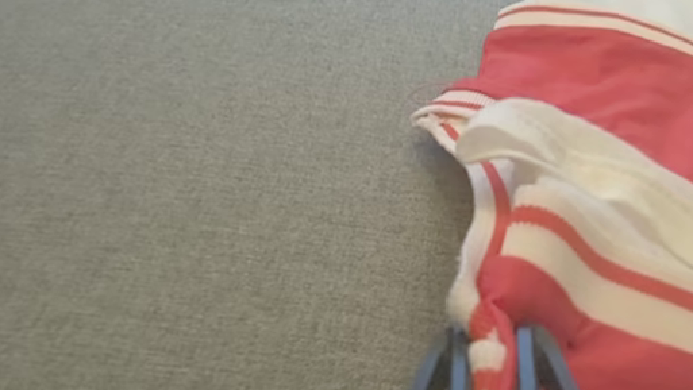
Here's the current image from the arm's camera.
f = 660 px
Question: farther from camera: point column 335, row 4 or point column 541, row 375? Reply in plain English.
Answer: Between point column 335, row 4 and point column 541, row 375, the object deeper in the scene is point column 335, row 4.

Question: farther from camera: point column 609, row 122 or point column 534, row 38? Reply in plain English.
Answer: Between point column 609, row 122 and point column 534, row 38, the object deeper in the scene is point column 534, row 38.

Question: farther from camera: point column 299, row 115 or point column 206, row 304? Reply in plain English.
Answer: Between point column 299, row 115 and point column 206, row 304, the object deeper in the scene is point column 299, row 115.

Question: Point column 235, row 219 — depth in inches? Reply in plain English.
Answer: Point column 235, row 219 appears at a camera distance of 7.7 in.

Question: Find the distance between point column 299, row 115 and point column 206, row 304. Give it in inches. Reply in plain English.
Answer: Going straight from point column 299, row 115 to point column 206, row 304 covers 3.2 in.

